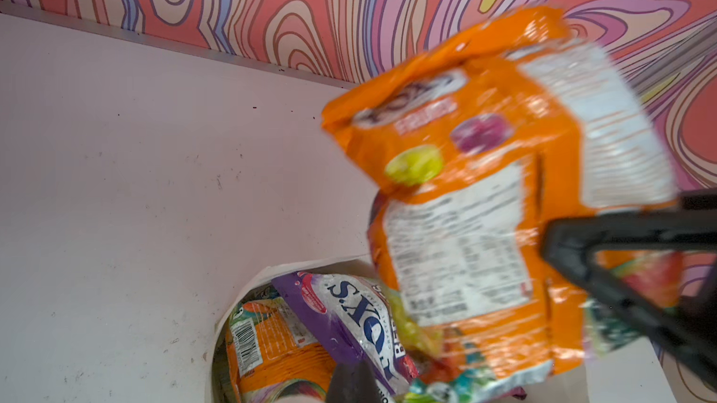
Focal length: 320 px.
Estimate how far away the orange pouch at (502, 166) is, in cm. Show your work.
True size ≈ 13.0 cm
Edges: (464, 31), (561, 371)
Apparent size = sqrt((561 - 464)^2 + (371 - 31)^2) = 354 px
Depth = focal length * true size / apparent size = 320 * 13.0 / 354 = 11.8 cm
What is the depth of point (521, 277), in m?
0.120
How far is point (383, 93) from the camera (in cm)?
11.6
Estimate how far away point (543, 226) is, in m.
0.118
